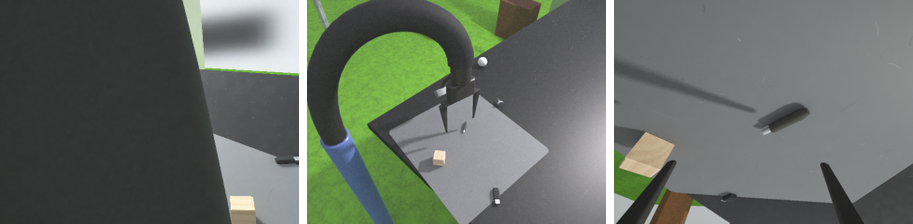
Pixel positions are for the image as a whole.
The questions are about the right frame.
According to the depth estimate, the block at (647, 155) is 15.3 cm from the camera.
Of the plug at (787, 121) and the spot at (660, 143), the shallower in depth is the plug at (787, 121).
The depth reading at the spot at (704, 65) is 10.3 cm.
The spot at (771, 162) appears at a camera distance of 19.6 cm.
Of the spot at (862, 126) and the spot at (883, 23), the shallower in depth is the spot at (883, 23).
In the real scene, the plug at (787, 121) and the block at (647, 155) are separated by 15.1 cm, point to point.
